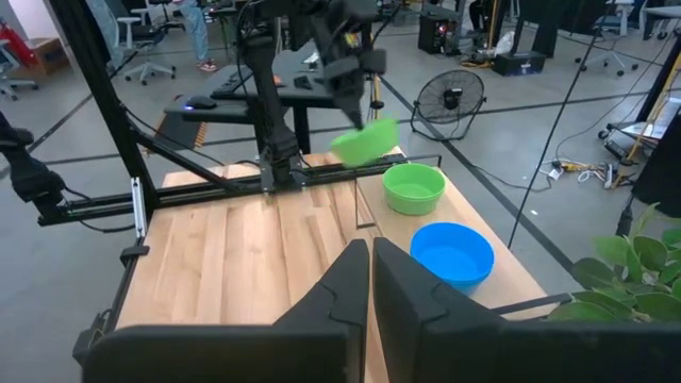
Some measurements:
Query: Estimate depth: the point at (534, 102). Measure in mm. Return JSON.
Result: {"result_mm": 3462}
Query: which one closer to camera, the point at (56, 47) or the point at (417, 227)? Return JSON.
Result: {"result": "point at (417, 227)"}
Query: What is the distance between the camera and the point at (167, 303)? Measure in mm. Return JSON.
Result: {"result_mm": 683}
